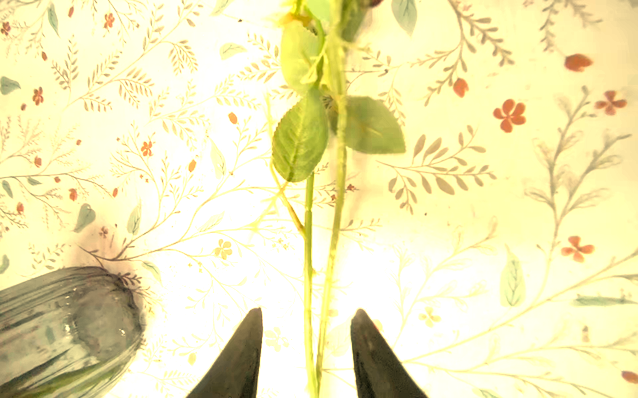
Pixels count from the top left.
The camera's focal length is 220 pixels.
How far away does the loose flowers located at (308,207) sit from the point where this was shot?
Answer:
158 mm
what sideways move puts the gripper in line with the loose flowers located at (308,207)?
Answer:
3 mm to the right
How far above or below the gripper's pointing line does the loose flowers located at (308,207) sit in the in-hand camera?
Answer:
8 mm up
